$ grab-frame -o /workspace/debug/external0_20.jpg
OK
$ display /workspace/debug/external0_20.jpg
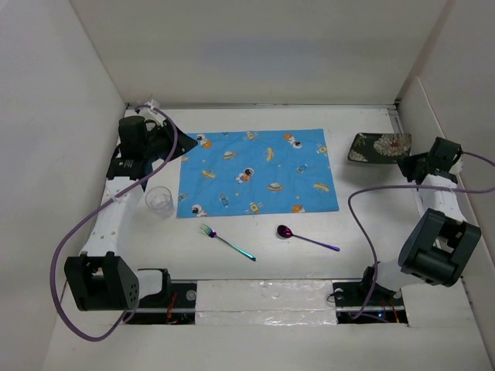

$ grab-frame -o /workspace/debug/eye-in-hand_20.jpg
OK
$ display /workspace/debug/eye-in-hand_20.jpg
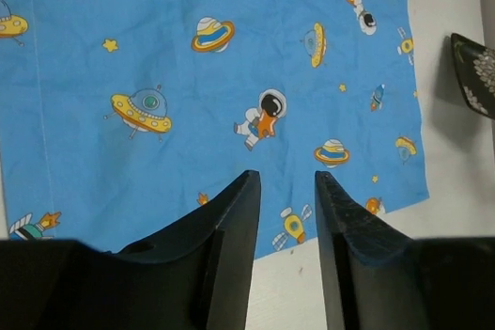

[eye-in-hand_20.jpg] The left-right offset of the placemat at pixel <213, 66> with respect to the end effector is 8 cm left.
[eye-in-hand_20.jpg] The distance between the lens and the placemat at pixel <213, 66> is 38 cm.
